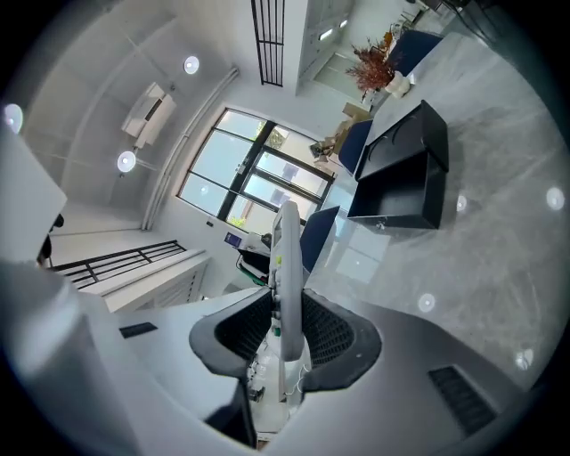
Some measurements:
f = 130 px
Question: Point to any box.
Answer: <404, 168>

